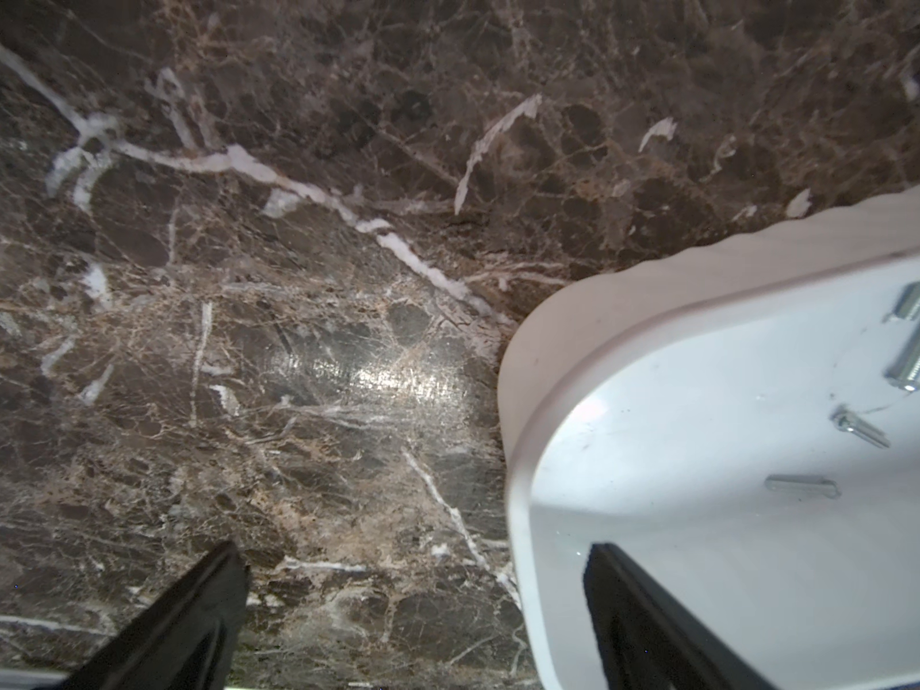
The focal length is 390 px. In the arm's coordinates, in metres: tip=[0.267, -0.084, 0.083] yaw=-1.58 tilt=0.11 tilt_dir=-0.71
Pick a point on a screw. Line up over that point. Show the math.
Screw: pixel (848, 422)
Spot straight below the gripper: (404, 402)
Gap right in the picture ≈ 0.199 m
Gap up in the picture ≈ -0.012 m
Picture right, in the arm's axes = (cos(yaw), sin(yaw)) = (cos(-1.58), sin(-1.58)) = (-0.009, -1.000)
Picture up, in the arm's axes = (-sin(yaw), cos(yaw)) = (1.000, -0.009)
Move = gap right · picture right + gap up · picture up = 0.199 · (-0.009, -1.000) + (-0.012) · (1.000, -0.009) = (-0.014, -0.199) m
Goal = tip + move = (0.267, -0.084) + (-0.014, -0.199) = (0.253, -0.283) m
Length of the move = √((-0.014)² + (-0.199)²) = 0.199 m
Lined up already (within 0.02 m)? 0.199 ≥ 0.02, so no
